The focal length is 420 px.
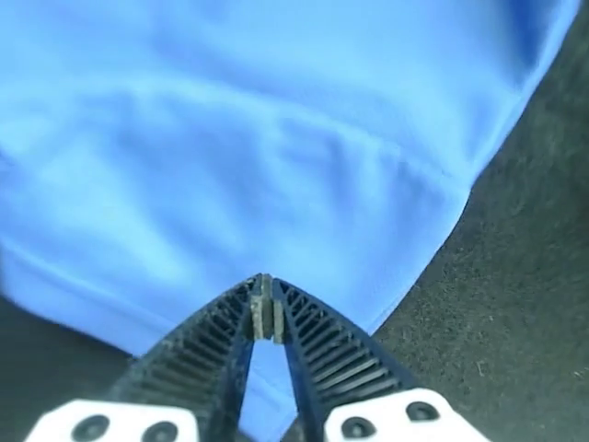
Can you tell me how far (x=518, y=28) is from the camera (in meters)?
0.139

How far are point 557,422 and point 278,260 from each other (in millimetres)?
135

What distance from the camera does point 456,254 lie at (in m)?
0.153

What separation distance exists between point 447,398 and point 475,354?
0.83 inches

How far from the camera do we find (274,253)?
14.7 cm

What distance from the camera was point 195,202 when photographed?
14.6 cm

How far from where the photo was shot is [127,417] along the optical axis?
0.238ft

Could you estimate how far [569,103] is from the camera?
0.144m

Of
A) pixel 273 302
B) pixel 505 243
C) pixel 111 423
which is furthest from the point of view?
pixel 505 243

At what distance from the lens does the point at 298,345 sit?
9.7 cm

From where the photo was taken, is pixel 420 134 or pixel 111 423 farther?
pixel 420 134

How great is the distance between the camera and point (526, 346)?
0.162 m

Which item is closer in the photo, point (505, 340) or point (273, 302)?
point (273, 302)

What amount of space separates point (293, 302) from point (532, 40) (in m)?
0.116

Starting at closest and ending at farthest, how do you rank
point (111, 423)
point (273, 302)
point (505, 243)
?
point (111, 423) < point (273, 302) < point (505, 243)

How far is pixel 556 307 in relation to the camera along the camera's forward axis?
0.523 ft

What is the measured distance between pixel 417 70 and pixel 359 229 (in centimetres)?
5.8

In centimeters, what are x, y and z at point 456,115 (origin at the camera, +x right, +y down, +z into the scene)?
(5.8, -3.5, 14.7)

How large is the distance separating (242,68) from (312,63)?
0.078ft

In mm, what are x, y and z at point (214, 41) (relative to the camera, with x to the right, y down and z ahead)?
(-25, -58, 139)

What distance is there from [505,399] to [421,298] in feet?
0.187

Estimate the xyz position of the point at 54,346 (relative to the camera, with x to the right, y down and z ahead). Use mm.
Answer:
(-87, 48, 155)
